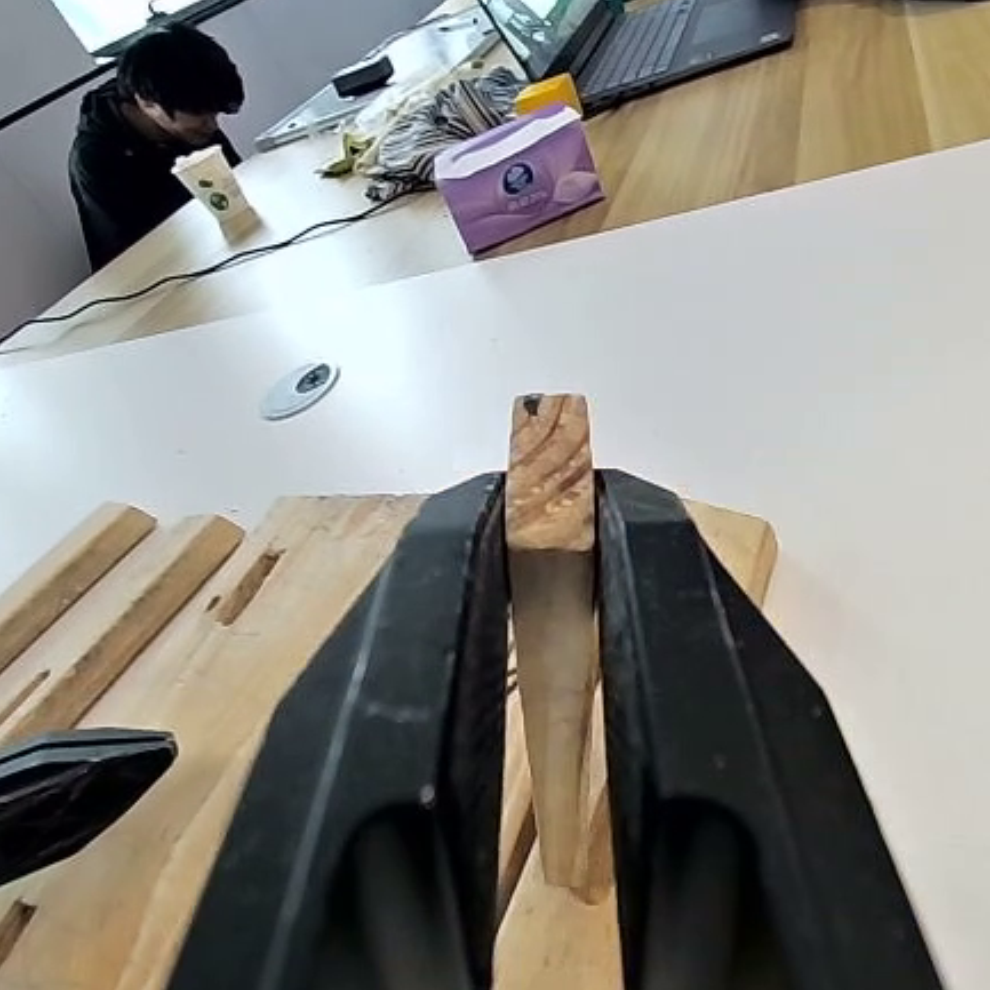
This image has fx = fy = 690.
- the purple tissue box est. width (mm): 115
- the purple tissue box depth estimate (mm): 538
- distance camera to the white paper cup (mm): 994
